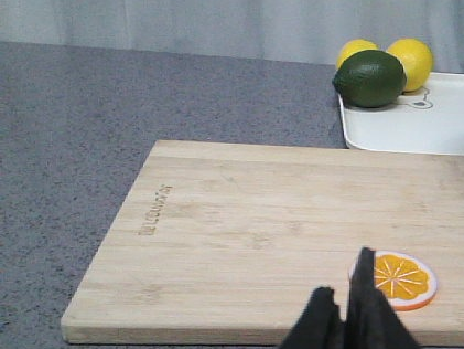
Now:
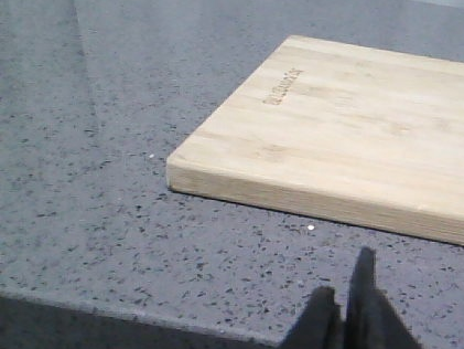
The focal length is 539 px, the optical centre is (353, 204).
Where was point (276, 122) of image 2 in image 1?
[152, 256]
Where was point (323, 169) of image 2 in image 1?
[196, 302]
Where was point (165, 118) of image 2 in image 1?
[51, 260]
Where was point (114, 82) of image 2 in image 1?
out of view
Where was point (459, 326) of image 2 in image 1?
out of view
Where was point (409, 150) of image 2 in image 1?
[267, 264]
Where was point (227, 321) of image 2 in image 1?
out of view
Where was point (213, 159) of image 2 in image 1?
[101, 312]
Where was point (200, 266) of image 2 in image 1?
out of view
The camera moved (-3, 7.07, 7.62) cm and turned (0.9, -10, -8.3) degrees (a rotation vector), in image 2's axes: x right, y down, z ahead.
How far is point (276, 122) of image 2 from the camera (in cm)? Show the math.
Same point in image 1: (152, 256)
Lens distortion: small
Without the rotation = (152, 256) rotated by (-0.9, 10, 8.3) degrees = (247, 240)
Parallax in y = 240 - 122 = 118 px
Pixels from centre = 240 - 204 = 36 px
Depth = (focal length * move down - pixels from centre * move ahead) / parallax = (539 * 7.07 - 36 * 7.62) / 118 = (3810.73 - 274.32) / 118 = 3536.41 / 118 = 30.0 cm
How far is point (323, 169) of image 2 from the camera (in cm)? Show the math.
Same point in image 1: (196, 302)
Lens distortion: small
Without the rotation = (196, 302) rotated by (-0.9, 10, 8.3) degrees = (281, 291)
Parallax in y = 291 - 169 = 122 px
Pixels from centre = 291 - 204 = 87 px
Depth = (focal length * move down - pixels from centre * move ahead) / parallax = (539 * 7.07 - 87 * 7.62) / 122 = (3810.73 - 662.94) / 122 = 3147.79 / 122 = 25.8 cm
